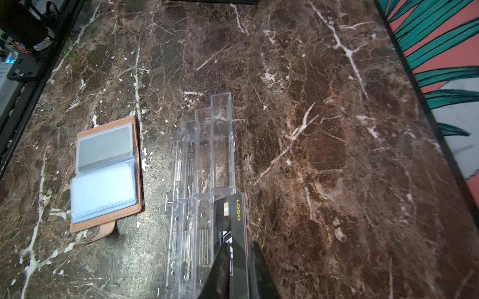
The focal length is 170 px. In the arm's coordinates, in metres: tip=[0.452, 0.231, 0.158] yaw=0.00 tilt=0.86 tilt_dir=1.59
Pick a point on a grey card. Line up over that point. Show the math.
Grey card: at (105, 147)
Going straight down, the gripper lands at: (239, 244)
Offset right in the picture ≈ -0.225 m
Offset up in the picture ≈ 0.125 m
Picture right, in the arm's axes = (cos(yaw), sin(yaw)) = (cos(0.00), sin(0.00)) = (1.000, 0.000)
Picture up, in the arm's axes = (-sin(yaw), cos(yaw)) = (0.000, 1.000)
Move = offset right · picture right + offset up · picture up = -0.225 · (1.000, 0.000) + 0.125 · (0.000, 1.000) = (-0.225, 0.125) m
Goal = tip + move = (0.452, 0.231) + (-0.225, 0.125) = (0.227, 0.356) m
Distance to move = √((-0.225)² + 0.125²) = 0.257 m
Lined up to begin with (within 0.02 m)? 0.257 ≥ 0.02, so no
